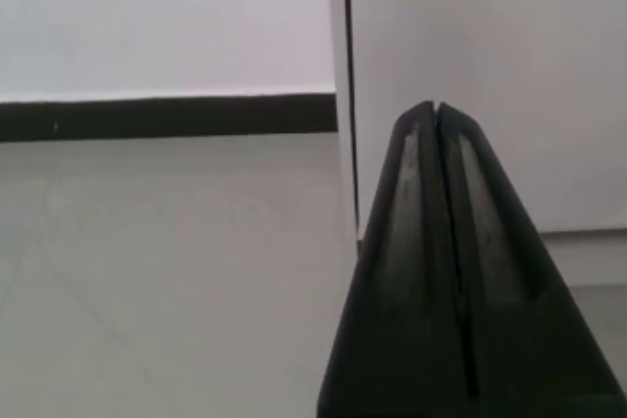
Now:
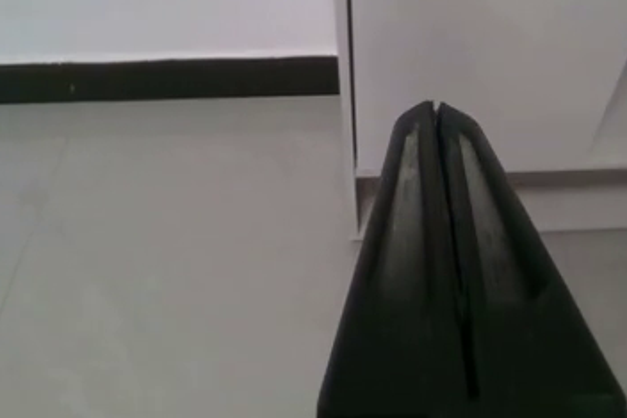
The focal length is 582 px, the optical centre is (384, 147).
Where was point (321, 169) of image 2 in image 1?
[320, 217]
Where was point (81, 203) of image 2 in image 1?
[63, 255]
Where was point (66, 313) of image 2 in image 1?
[45, 381]
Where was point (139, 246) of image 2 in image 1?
[125, 303]
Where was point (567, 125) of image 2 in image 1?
[589, 190]
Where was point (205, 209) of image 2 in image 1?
[196, 261]
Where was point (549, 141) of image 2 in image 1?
[569, 205]
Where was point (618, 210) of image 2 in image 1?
out of view
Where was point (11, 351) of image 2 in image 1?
out of view
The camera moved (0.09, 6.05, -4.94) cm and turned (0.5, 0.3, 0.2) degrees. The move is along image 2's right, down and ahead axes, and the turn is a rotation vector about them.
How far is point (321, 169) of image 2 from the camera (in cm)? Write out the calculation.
In image 1: (320, 217)
Lens distortion: small
With the camera's turn undone = (320, 217) rotated by (-0.5, -0.3, -0.2) degrees = (317, 222)
Disparity in y = 222 − 169 = 53 px
Pixels from centre = 222 − 147 = 75 px
Depth = (focal length × move down − pixels from centre × move ahead) / disparity = (582 × 6.05 − 75 × (-4.94)) / 53 = (3521.1 − (-370.5)) / 53 = 3891.6 / 53 = 73.4 cm
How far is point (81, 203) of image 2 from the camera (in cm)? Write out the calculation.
In image 1: (63, 255)
Lens distortion: small
With the camera's turn undone = (63, 255) rotated by (-0.5, -0.3, -0.2) degrees = (59, 262)
Disparity in y = 262 − 203 = 59 px
Pixels from centre = 262 − 147 = 115 px
Depth = (focal length × move down − pixels from centre × move ahead) / disparity = (582 × 6.05 − 115 × (-4.94)) / 59 = (3521.1 − (-568.1)) / 59 = 4089.2 / 59 = 69.3 cm
